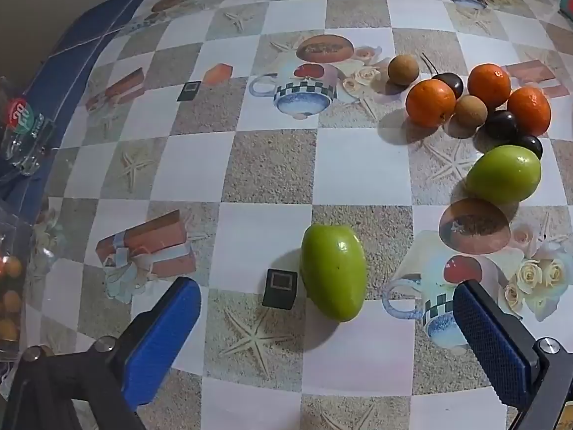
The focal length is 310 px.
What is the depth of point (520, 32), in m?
0.259
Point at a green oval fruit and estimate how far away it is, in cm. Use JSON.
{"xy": [334, 272], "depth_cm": 15.4}
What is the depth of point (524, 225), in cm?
18.3
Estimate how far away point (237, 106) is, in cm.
24.8
